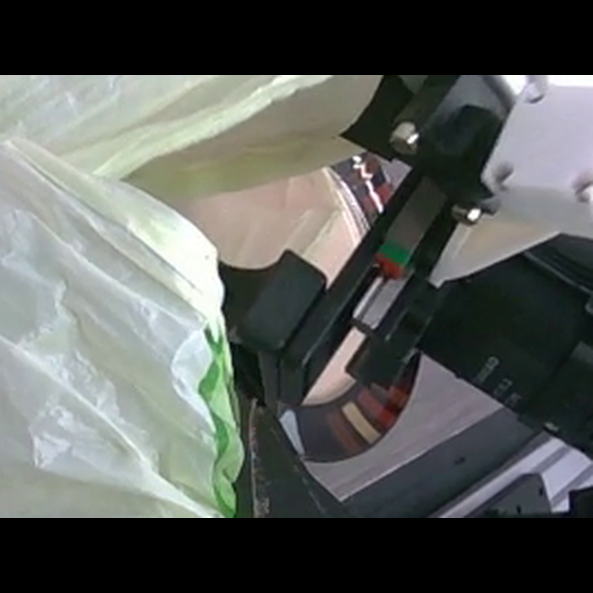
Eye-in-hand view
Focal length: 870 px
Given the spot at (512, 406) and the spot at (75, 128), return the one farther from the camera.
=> spot at (512, 406)
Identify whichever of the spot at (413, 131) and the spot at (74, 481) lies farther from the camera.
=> spot at (413, 131)
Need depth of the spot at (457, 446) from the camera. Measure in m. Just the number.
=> 0.588
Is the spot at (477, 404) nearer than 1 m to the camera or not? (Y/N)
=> Y
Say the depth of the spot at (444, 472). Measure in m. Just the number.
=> 0.571
